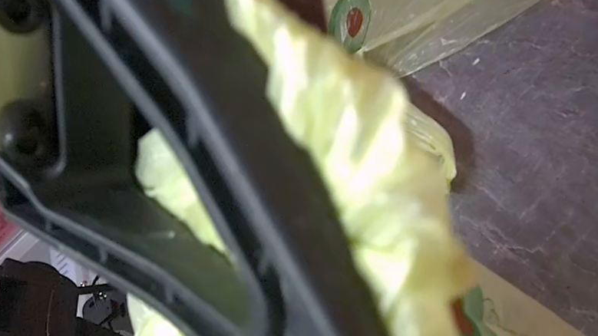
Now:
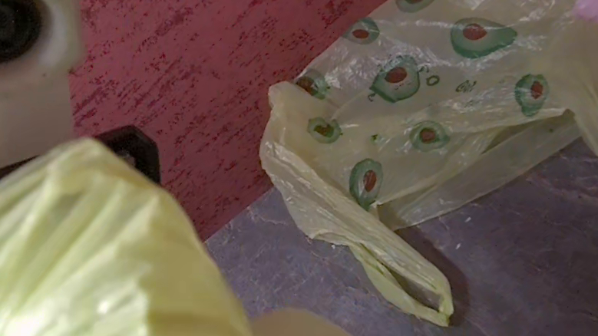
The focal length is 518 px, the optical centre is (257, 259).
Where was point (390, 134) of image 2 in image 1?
out of view
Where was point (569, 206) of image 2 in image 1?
out of view
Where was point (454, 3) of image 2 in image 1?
out of view
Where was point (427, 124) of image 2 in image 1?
out of view
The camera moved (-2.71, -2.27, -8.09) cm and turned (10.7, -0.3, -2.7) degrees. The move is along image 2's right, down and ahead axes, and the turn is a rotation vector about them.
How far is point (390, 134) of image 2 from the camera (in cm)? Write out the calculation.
Same point in image 1: out of view, so can't triangulate
Depth by eye ~ 57.0 cm
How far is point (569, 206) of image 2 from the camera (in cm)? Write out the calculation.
Same point in image 1: out of view, so can't triangulate
Depth by eye ~ 44.8 cm
